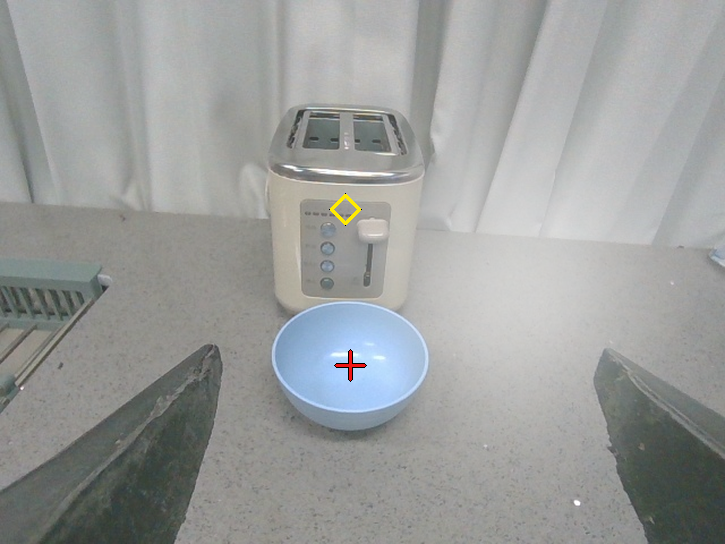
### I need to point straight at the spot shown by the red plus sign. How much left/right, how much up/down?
0.021 m left and 0.232 m down, roughly.

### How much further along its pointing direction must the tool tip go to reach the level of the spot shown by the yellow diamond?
Roughly 0.319 m.

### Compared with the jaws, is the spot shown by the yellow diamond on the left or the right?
For the spot shown by the yellow diamond, it's left.

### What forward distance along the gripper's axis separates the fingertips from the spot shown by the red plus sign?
Around 0.267 m forward.

